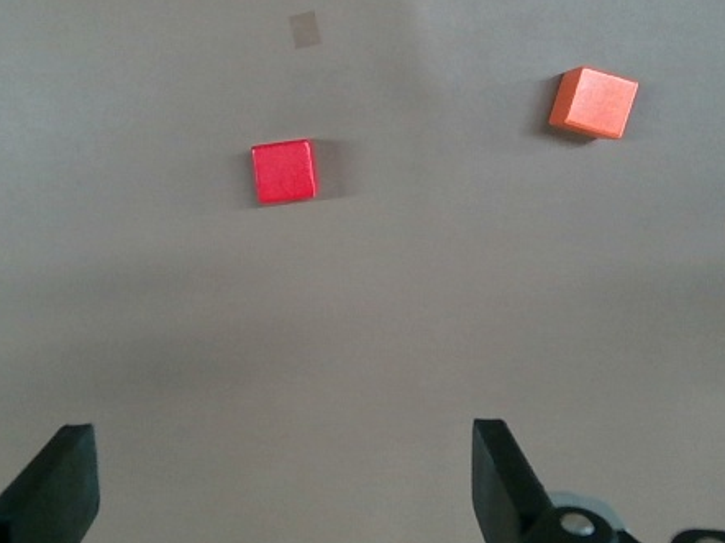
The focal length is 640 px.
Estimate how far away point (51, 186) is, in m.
0.593
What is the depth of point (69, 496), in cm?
13.6
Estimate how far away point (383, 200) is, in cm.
58.4
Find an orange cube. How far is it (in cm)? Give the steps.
Pixel: (594, 100)
Edges: (559, 92), (628, 113)
Apparent span = √((628 - 559)² + (113 - 92)²) = 72 px
Real span ≈ 5.8 cm
Depth = focal length · real span / apparent span = 640 · 5.8 / 72 = 51.6 cm
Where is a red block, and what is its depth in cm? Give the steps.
Pixel: (284, 166)
Edges: (254, 176), (314, 168)
Apparent span = √((314 - 254)² + (176 - 168)²) = 61 px
Real span ≈ 5.1 cm
Depth = focal length · real span / apparent span = 640 · 5.1 / 61 = 53.5 cm
